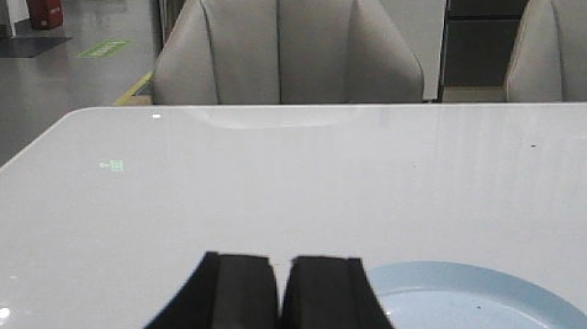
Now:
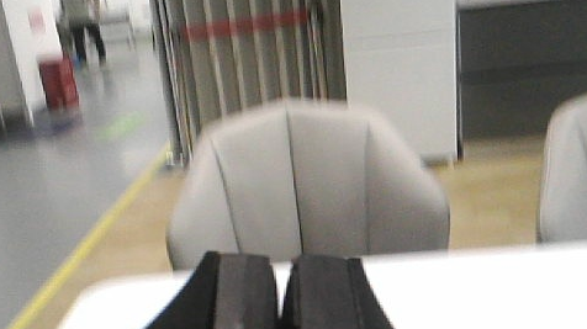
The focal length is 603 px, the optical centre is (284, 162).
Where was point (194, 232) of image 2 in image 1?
[177, 80]
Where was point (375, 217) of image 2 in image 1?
[353, 85]
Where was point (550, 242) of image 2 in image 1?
[517, 102]
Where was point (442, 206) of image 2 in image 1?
[417, 76]
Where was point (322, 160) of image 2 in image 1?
[307, 28]
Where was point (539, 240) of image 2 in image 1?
[506, 102]
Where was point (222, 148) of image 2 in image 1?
[211, 6]
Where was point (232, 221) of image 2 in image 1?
[215, 78]
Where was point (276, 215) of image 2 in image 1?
[258, 78]
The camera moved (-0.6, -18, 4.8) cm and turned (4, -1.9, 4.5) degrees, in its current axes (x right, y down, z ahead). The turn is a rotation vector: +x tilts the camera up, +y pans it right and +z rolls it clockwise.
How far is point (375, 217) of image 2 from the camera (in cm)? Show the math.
In image 1: (353, 85)
Lens distortion: small
Without the rotation = (353, 85) rotated by (-4, 1.9, -4.5) degrees = (368, 121)
Disparity in y = 121 − 217 = -96 px
Pixels from centre = 121 − 162 = -41 px
Depth = (focal length × move down − pixels from centre × move ahead) ÷ disparity = (603 × (-18) − (-41) × 4.8) ÷ (-96) = (-10854 − (-196.8)) ÷ (-96) = -10657.2 ÷ (-96) = 111.0 cm
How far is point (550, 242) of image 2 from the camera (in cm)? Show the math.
In image 1: (517, 102)
Lens distortion: small
Without the rotation = (517, 102) rotated by (-4, 1.9, -4.5) degrees = (535, 125)
Disparity in y = 125 − 242 = -117 px
Pixels from centre = 125 − 162 = -37 px
Depth = (focal length × move down − pixels from centre × move ahead) ÷ disparity = (603 × (-18) − (-37) × 4.8) ÷ (-117) = (-10854 − (-177.6)) ÷ (-117) = -10676.4 ÷ (-117) = 91.3 cm
